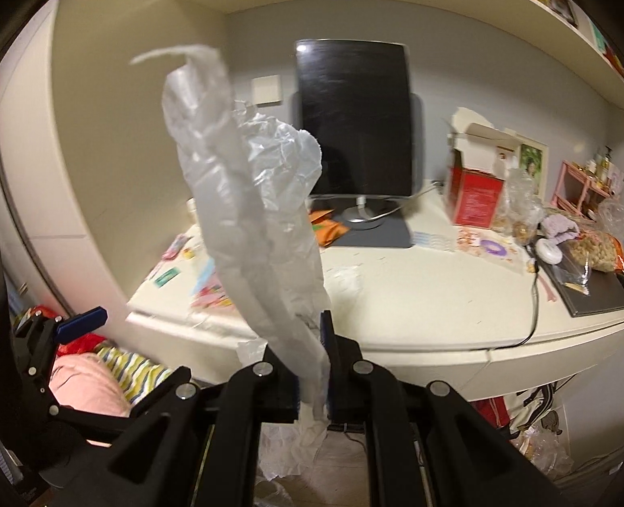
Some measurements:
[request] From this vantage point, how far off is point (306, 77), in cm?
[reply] 37.5 centimetres.
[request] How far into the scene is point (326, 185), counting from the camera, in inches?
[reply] 17.5 inches.
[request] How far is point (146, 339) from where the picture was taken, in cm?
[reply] 36.9 centimetres.
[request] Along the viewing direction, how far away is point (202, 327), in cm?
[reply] 31.9 centimetres.
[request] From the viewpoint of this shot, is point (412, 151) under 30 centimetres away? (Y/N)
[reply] N.
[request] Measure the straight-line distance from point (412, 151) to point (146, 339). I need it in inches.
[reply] 24.2 inches.
